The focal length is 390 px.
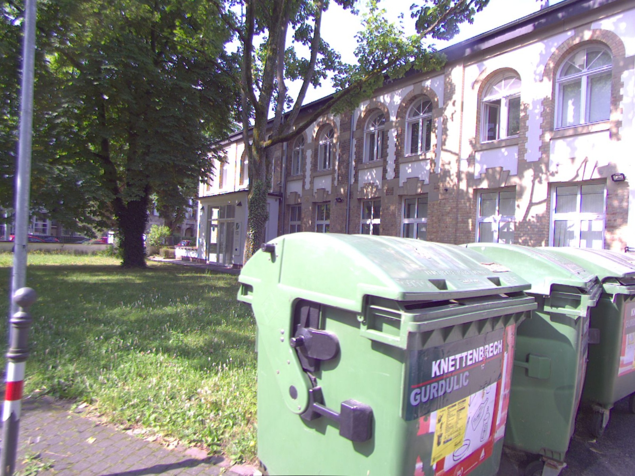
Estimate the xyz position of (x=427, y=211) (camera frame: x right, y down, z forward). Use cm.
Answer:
(419, -99, 1513)

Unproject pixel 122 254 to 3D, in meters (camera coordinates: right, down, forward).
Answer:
(-12.24, 0.96, 24.09)

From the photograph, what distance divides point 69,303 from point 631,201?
1300 centimetres

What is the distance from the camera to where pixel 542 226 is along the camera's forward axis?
1135 cm

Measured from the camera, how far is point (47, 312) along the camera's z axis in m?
6.56

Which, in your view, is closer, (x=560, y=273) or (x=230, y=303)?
(x=560, y=273)

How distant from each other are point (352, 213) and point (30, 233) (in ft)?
38.6

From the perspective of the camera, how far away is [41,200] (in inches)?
505

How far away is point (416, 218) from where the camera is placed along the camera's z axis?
52.1ft

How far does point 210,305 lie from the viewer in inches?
304

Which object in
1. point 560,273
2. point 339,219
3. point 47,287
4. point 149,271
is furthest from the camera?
point 339,219

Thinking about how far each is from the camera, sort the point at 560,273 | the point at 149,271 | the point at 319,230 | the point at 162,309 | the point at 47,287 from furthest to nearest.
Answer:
the point at 319,230 → the point at 149,271 → the point at 47,287 → the point at 162,309 → the point at 560,273

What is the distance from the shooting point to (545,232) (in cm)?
1128

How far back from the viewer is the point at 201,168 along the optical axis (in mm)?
14691

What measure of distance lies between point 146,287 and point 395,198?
31.3ft

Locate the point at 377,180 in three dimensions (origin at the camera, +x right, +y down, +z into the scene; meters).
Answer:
(2.47, -2.28, 16.19)

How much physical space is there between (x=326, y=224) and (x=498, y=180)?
8.60 meters

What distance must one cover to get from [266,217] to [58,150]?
830cm

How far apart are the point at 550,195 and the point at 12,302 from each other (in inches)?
531

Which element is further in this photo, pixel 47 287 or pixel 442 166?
pixel 442 166

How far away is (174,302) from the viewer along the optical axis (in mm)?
8044

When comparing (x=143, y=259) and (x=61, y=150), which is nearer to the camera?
(x=61, y=150)

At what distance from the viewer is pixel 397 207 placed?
50.3 feet
